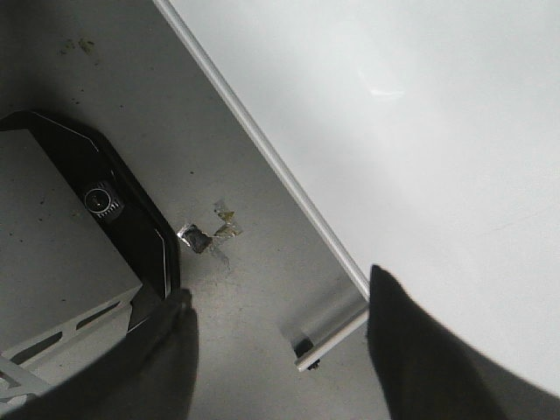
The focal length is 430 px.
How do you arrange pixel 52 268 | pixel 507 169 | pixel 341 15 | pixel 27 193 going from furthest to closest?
pixel 27 193, pixel 52 268, pixel 341 15, pixel 507 169

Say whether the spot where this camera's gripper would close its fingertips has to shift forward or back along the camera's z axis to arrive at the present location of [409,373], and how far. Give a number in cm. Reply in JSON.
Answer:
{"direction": "back", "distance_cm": 3.2}

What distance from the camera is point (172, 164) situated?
105.2cm

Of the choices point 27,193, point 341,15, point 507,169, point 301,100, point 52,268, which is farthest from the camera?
point 27,193

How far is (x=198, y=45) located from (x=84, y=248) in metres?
0.482

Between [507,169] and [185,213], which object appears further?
[185,213]

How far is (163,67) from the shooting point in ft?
3.448

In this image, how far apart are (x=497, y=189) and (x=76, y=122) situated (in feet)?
3.215

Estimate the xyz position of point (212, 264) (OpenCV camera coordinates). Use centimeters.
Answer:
(-16.0, 15.9, 106.1)

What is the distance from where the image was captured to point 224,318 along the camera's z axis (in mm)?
1065

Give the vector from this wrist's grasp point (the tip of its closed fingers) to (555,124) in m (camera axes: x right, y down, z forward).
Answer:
(0.155, -0.075, 0.131)

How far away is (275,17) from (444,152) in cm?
16.3

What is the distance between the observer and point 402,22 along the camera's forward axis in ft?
0.899

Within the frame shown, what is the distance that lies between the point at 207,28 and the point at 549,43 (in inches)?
10.62

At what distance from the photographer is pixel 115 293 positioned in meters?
0.742

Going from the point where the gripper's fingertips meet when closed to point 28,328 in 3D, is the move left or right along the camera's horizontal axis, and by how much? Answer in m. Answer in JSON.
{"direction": "left", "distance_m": 0.315}

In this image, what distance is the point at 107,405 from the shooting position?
0.209 feet

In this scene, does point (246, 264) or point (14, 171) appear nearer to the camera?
point (14, 171)

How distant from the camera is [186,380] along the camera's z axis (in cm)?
10.0

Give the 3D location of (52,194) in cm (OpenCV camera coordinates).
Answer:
(-39.4, -0.9, 76.0)

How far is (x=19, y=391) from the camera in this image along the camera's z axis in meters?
0.400

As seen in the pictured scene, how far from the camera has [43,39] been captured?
40.25 inches

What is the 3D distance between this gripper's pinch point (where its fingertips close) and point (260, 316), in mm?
995

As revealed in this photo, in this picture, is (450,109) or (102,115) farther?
(102,115)

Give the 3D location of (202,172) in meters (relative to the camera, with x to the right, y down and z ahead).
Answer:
(-0.184, -0.067, 1.059)

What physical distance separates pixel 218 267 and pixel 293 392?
36.6 cm

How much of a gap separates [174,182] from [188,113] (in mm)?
172
